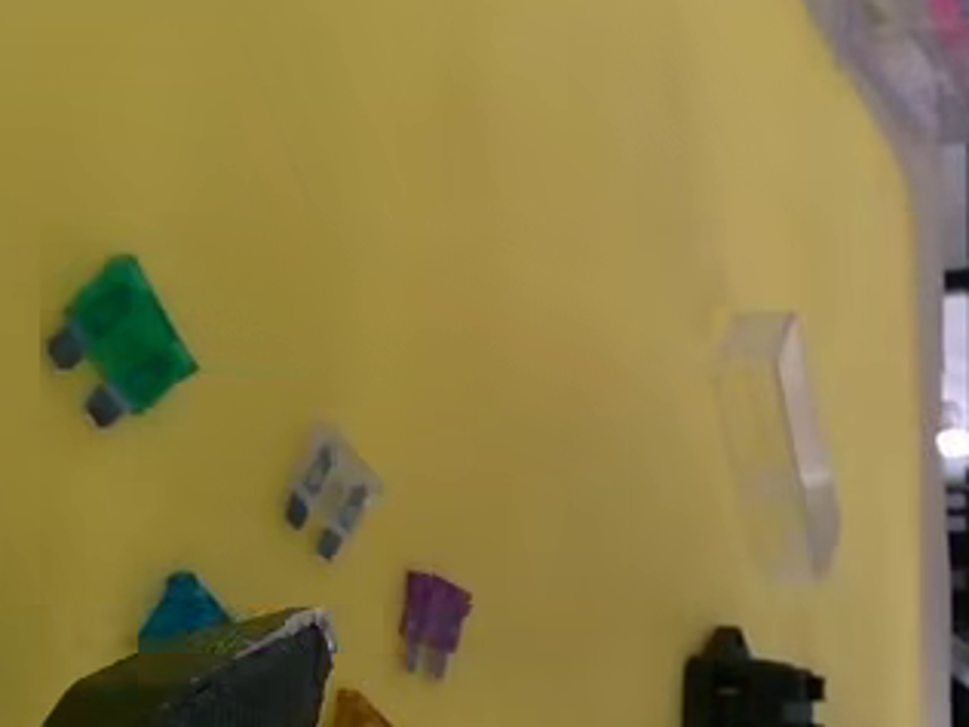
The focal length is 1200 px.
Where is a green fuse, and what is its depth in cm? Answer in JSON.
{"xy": [114, 323], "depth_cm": 15.2}
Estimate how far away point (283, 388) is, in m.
0.182
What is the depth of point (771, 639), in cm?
42.5
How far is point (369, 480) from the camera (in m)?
0.202
